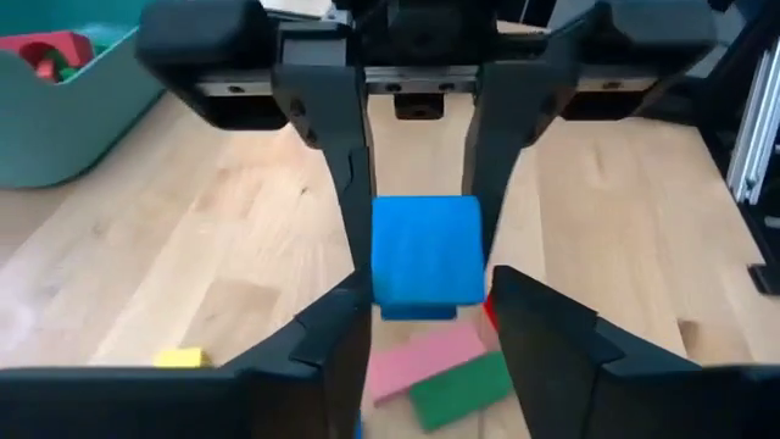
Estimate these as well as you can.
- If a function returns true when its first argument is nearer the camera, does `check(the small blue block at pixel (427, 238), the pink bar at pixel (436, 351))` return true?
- yes
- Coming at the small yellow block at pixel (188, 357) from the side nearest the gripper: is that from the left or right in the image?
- right
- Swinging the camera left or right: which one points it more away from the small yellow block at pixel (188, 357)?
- right
